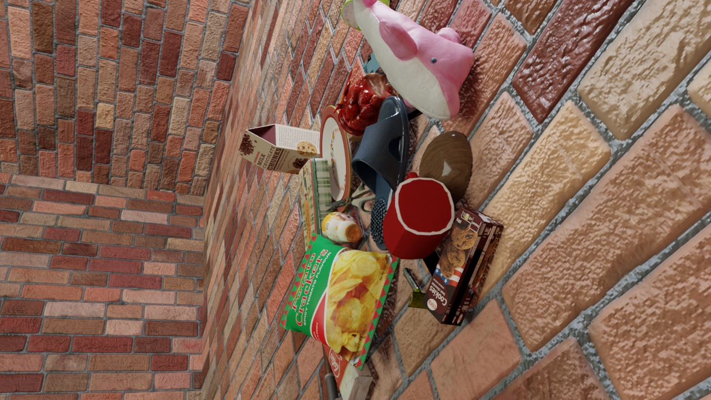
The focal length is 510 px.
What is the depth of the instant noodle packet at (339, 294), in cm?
93.0
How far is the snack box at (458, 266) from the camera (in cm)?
64.9
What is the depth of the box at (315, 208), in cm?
114.9
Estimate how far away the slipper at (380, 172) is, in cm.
87.0
